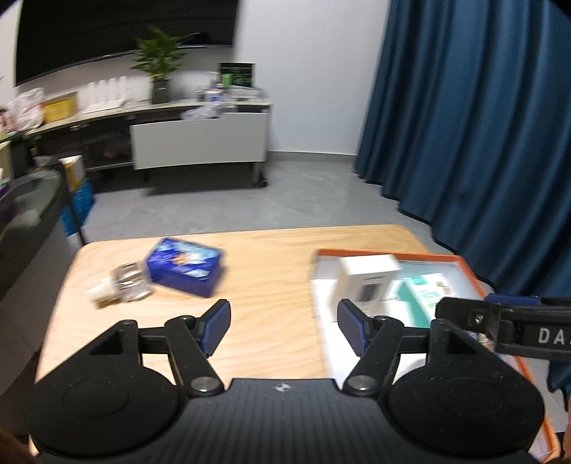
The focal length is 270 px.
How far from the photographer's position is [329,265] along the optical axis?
1.068ft

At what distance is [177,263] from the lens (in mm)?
288

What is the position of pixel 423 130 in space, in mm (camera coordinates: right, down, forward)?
(735, -595, 1165)

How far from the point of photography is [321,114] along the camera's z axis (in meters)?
1.59

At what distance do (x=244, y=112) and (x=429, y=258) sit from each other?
109.1 centimetres

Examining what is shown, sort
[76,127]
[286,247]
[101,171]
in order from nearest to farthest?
1. [286,247]
2. [76,127]
3. [101,171]

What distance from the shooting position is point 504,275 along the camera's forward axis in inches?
34.09

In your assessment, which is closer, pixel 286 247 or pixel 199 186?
pixel 286 247

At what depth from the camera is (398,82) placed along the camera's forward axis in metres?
1.24

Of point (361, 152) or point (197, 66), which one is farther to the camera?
point (361, 152)

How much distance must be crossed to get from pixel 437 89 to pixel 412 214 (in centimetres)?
71.3

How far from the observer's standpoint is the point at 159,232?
39.27 inches

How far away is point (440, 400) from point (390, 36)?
70.48 inches

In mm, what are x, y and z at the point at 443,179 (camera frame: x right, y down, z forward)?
(805, -324, 1135)

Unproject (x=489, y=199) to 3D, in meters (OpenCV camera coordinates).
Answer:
(0.871, -0.187, 0.864)

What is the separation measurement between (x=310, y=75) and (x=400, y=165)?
2.538 ft

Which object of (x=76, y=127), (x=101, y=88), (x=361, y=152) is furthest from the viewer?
(x=361, y=152)

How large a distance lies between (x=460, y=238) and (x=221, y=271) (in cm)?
118.6

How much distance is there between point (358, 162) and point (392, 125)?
379 millimetres

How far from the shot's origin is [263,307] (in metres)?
0.30

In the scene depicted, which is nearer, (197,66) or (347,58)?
(197,66)

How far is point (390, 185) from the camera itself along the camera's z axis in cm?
147.7

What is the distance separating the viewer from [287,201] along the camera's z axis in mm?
1329
